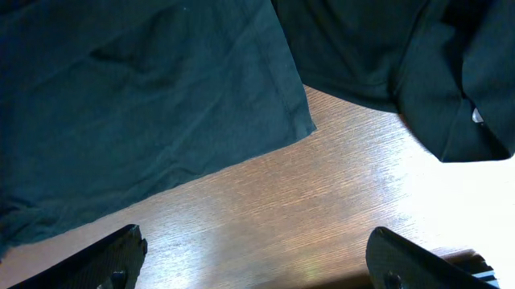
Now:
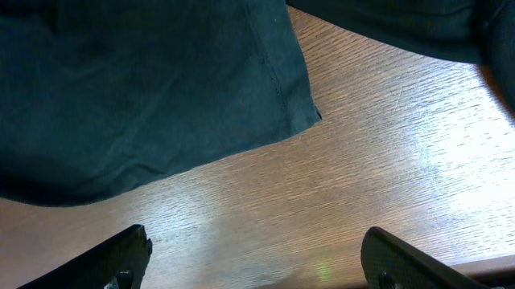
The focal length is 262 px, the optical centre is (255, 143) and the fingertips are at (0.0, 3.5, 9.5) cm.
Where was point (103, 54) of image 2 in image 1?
[165, 87]
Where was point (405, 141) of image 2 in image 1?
[361, 162]
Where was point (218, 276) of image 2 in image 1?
[225, 276]
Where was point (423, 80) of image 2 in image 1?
[367, 122]
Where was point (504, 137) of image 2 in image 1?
[422, 159]
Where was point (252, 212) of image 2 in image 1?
[255, 217]
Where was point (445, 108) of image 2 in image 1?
[383, 140]
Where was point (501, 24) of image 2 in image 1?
[402, 92]
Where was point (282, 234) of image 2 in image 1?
[278, 235]
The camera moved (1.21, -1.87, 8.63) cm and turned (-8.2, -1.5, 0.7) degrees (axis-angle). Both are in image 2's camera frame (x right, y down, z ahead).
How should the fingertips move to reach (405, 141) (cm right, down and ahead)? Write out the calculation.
In image 1: (361, 162)
Lens distortion: small
Without the rotation = (361, 162) rotated by (8.2, 1.5, -0.7) degrees = (369, 123)
Disparity in x = 369 - 405 = -36 px
Pixels from centre = 369 - 255 = 114 px
Depth = (focal length * move right - pixels from centre * move ahead) / disparity = (262 * 1.21 - 114 * 8.63) / (-36) = (317.02 - 983.82) / (-36) = -666.8 / (-36) = 18.5 cm
Right of the camera = (x - centre x) * depth / focal length = (405 - 255) * 18.5 / 262 = 10.6 cm
Down from the camera = (y - centre y) * depth / focal length = (141 - 143) * 18.5 / 262 = -0.1 cm
Offset = (right, down, depth) - fingertips = (10.6, -0.1, 18.5) - (0.0, 3.5, 9.5) = (10.6, -3.6, 9.0) cm
Between the fingers? no
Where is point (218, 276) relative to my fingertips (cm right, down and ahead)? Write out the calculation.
In image 1: (225, 276)
Lens distortion: small
Without the rotation = (225, 276) rotated by (8.2, 1.5, -0.7) degrees = (235, 232)
Disparity in y = 232 - 276 = -44 px
Pixels from centre = 232 - 143 = 89 px
Depth = (focal length * move down - pixels from centre * move ahead) / disparity = (262 * (-1.87) - 89 * 8.63) / (-44) = (-489.94 - 768.07) / (-44) = -1258.01 / (-44) = 28.6 cm
Right of the camera ≈ -4.0 cm
Down from the camera ≈ 14.7 cm
Offset = (right, down, depth) - fingertips = (-4.0, 14.7, 28.6) - (0.0, 3.5, 9.5) = (-4.0, 11.2, 19.1) cm
Between the fingers? no
